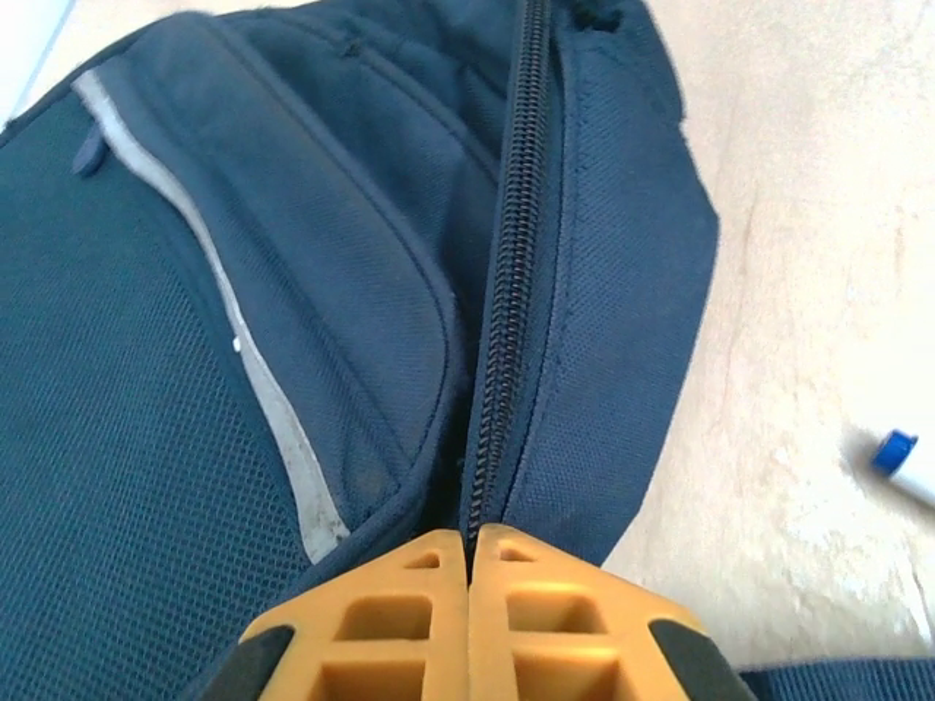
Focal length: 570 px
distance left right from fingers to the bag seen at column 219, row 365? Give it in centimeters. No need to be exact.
7 centimeters to the left
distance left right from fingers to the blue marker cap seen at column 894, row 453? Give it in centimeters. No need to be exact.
11 centimeters to the right
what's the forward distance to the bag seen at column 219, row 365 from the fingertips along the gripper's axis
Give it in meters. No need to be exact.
0.07 meters
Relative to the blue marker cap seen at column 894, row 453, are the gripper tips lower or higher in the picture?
lower
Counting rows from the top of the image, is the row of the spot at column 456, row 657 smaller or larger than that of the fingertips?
larger
